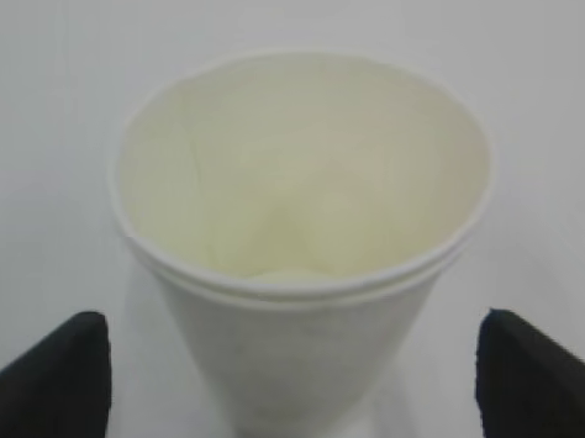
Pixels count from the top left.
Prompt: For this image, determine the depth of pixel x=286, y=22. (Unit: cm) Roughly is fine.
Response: 30 centimetres

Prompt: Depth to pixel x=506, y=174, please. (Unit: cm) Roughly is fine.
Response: 23 centimetres

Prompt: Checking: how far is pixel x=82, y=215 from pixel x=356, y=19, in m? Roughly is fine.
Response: 0.17 metres

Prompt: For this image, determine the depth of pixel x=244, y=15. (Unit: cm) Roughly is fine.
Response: 30 centimetres

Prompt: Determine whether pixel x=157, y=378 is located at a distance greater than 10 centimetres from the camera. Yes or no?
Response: yes

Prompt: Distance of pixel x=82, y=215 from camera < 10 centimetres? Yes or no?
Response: no

